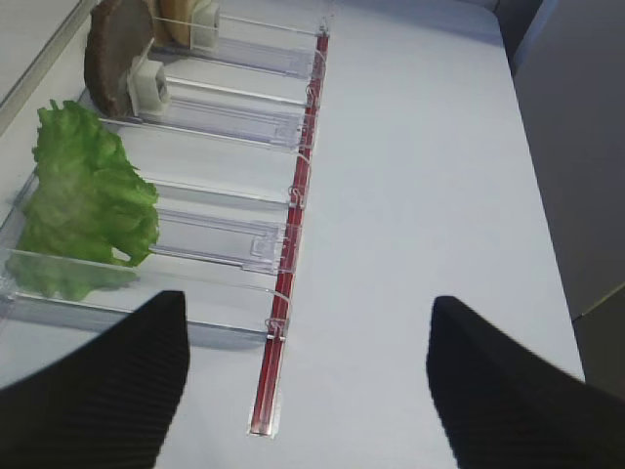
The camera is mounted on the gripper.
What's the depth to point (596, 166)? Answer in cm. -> 63.8 cm.
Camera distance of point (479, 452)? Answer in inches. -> 3.6 in.
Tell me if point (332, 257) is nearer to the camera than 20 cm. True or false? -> False.
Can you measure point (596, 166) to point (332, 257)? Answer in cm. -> 47.9 cm.
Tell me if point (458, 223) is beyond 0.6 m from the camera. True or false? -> False.
